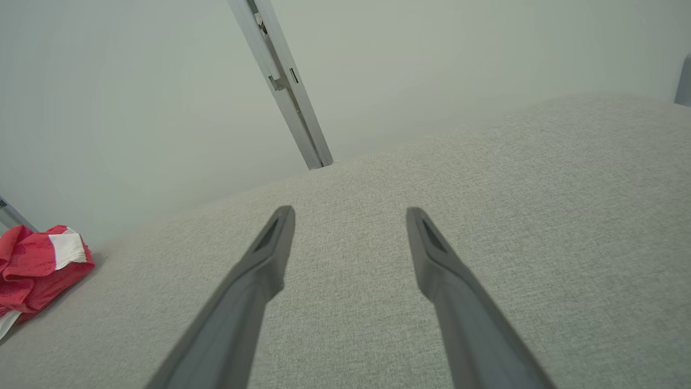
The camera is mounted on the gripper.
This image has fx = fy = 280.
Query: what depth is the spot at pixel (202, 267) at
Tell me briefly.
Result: Estimated at 34cm.
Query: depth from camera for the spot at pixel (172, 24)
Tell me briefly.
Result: Roughly 60cm from the viewpoint.
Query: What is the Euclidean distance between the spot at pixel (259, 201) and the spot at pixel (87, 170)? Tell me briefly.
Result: About 71cm.
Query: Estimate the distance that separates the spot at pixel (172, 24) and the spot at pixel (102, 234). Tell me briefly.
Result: roughly 74cm
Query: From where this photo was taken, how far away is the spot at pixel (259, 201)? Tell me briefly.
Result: Estimated at 44cm.
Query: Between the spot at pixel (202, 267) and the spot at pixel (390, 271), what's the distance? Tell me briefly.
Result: About 23cm.
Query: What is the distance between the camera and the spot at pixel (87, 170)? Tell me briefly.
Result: Somewhere near 78cm.
